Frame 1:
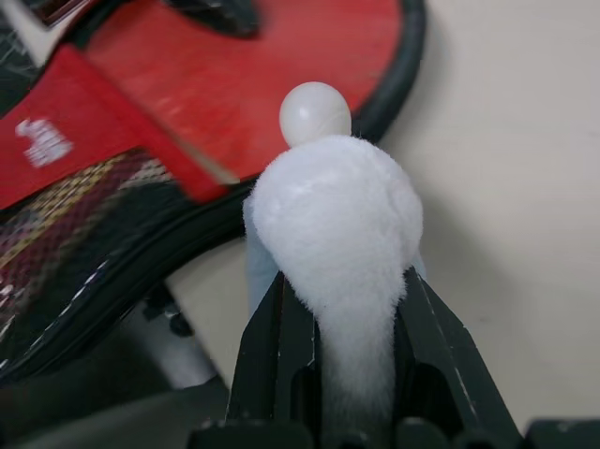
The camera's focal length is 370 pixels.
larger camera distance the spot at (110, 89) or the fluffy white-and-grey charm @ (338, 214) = the spot at (110, 89)
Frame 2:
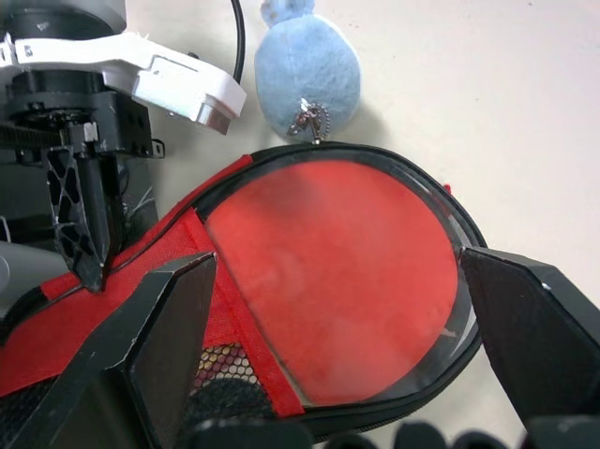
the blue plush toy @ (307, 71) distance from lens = 0.239 metres
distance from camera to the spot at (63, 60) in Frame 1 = 0.188 metres
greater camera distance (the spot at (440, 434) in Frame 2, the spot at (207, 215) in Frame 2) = the spot at (207, 215) in Frame 2
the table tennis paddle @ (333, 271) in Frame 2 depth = 0.216 metres
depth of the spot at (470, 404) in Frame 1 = 0.056 metres
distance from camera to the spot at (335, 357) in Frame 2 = 0.191 metres
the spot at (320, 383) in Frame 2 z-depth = 0.183 metres
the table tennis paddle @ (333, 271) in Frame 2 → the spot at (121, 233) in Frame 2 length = 0.118 metres
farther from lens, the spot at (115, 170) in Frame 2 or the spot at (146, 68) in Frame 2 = the spot at (115, 170) in Frame 2
